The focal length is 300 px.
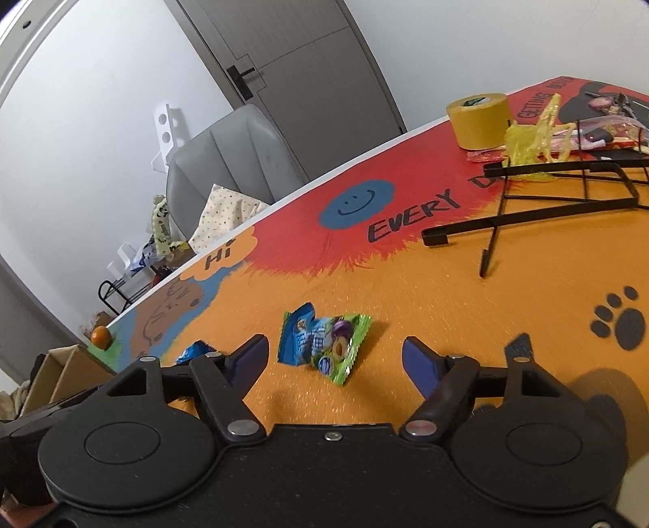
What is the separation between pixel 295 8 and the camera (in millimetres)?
1258

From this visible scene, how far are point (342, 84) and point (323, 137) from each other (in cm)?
35.8

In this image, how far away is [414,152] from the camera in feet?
1.240

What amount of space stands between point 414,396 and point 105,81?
2.178 m

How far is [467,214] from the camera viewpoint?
0.802 ft

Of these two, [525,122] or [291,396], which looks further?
[525,122]

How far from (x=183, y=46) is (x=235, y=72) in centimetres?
38.4

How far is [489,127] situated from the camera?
28.1 cm

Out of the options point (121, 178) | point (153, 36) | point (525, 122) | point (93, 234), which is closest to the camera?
point (525, 122)

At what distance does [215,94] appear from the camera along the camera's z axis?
4.857 feet

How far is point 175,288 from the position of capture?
432 mm

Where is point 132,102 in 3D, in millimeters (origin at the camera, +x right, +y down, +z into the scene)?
(-1226, -1010, 1348)

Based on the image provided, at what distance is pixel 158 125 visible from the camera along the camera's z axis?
1447 mm

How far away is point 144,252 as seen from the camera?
5.681ft

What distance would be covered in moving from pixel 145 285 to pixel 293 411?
236.4 cm

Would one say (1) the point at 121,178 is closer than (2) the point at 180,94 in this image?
No

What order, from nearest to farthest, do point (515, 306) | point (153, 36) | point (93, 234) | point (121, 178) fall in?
1. point (515, 306)
2. point (153, 36)
3. point (121, 178)
4. point (93, 234)

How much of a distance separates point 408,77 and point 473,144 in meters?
1.284

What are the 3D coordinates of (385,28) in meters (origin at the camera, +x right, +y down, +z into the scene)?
(0.253, -1.155, 1.108)

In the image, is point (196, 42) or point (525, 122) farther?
point (196, 42)

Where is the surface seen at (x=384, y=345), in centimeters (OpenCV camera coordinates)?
(3.4, 5.1, 19.3)

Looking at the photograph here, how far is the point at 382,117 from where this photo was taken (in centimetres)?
174.8

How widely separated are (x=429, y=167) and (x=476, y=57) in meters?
0.733
